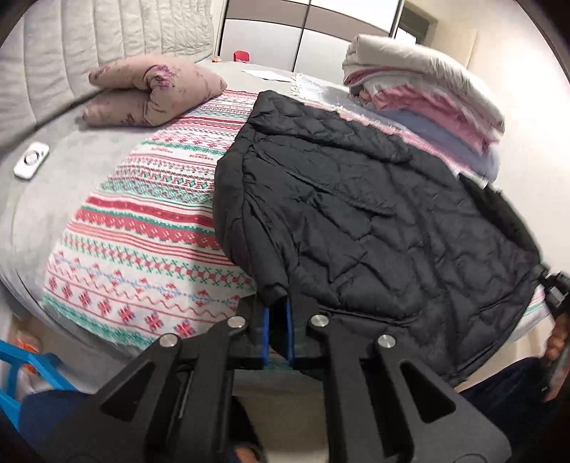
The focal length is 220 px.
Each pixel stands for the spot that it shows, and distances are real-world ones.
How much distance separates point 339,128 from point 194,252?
12.90 inches

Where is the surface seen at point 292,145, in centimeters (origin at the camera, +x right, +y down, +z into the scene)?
(2.0, -11.5, 29.2)

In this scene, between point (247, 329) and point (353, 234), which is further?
point (353, 234)

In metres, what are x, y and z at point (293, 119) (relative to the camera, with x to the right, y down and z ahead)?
(0.026, -0.179, 0.335)

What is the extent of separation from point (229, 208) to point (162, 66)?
38.8cm

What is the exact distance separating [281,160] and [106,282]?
22.7 cm

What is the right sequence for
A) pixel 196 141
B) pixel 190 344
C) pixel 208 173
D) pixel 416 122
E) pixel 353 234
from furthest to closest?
pixel 416 122 > pixel 196 141 > pixel 208 173 > pixel 353 234 > pixel 190 344

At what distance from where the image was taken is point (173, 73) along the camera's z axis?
324 mm

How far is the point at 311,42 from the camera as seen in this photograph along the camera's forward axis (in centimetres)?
164.1

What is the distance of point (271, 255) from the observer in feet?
0.370

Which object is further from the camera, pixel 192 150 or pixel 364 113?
pixel 364 113

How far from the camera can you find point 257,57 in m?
1.780

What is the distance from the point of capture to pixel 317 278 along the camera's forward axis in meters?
0.162

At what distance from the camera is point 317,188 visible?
24.8cm

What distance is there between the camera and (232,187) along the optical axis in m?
0.167

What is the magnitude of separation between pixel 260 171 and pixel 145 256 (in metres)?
0.140

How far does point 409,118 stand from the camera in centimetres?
72.4
